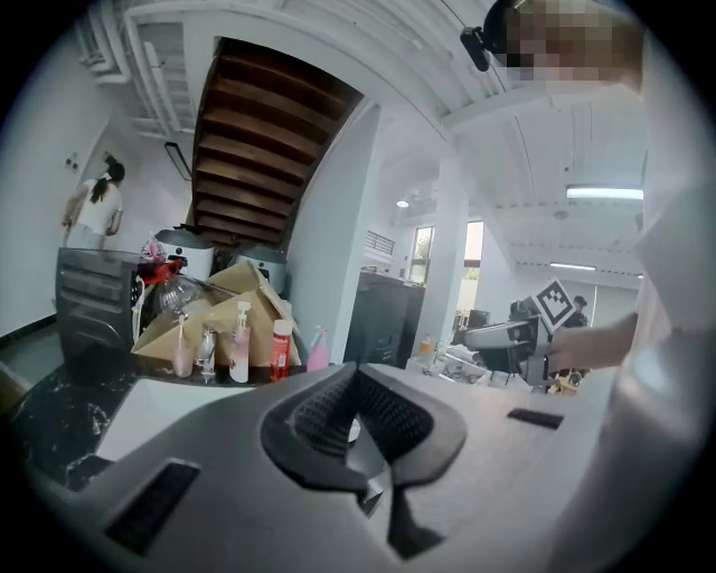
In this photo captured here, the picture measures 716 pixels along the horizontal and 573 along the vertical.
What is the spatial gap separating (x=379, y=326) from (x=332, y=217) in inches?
37.12

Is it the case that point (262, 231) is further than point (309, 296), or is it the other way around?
point (262, 231)

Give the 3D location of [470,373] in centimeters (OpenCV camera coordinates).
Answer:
(86.3, 69.5, 105.2)

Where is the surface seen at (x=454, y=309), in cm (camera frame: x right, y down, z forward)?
(86.9, 24.2, 137.0)

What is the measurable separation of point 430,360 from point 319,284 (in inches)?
38.70

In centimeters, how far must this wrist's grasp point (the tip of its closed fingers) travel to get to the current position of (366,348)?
118.9

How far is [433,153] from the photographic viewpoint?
143.3 centimetres

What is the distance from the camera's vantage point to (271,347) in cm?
56.4

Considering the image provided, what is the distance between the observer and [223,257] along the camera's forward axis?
2014mm

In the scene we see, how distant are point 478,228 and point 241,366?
4.960 m

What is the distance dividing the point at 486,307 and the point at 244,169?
5621mm

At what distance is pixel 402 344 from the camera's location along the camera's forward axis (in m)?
1.458

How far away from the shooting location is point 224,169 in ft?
4.278

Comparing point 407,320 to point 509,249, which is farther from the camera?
point 509,249

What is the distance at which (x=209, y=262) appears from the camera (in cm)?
118.5

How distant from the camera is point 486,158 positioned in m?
1.456

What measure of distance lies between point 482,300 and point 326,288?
443.7 cm

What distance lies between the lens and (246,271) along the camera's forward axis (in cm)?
90.5

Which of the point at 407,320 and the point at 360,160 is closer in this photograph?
the point at 360,160

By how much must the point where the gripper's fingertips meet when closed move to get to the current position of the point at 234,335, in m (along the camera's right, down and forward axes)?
(-0.387, 0.110, 0.330)

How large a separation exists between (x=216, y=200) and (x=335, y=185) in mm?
1595

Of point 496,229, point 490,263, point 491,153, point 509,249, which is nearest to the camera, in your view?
point 491,153

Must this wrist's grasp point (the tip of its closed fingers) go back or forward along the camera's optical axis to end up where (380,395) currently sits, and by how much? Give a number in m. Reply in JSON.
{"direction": "back", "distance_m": 0.034}

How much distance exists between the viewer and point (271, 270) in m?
1.449

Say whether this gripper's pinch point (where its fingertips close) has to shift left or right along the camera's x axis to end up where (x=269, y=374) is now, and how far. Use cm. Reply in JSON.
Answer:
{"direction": "left", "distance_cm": 32.7}

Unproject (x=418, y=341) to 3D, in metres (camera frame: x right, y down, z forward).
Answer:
(0.569, 0.550, 1.453)

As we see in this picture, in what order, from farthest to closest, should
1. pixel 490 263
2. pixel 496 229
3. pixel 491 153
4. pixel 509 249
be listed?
1. pixel 490 263
2. pixel 509 249
3. pixel 496 229
4. pixel 491 153
